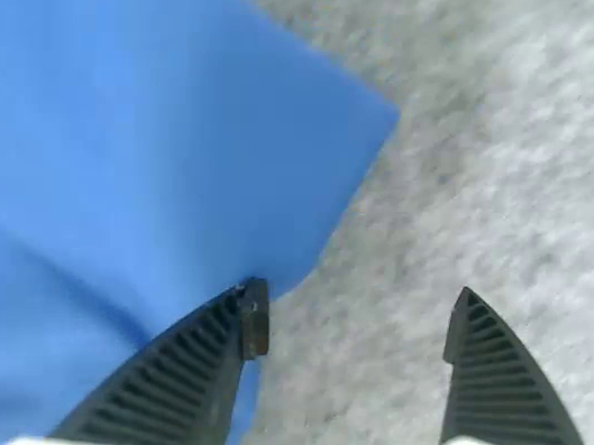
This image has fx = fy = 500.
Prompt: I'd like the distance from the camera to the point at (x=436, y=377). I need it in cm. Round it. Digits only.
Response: 16

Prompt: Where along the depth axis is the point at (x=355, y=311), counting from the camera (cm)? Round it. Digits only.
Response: 15

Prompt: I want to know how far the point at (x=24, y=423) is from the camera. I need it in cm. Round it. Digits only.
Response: 15

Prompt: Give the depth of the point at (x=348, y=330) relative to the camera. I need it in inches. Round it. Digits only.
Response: 6

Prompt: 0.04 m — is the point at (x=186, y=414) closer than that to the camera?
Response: no

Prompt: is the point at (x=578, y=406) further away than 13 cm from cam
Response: yes

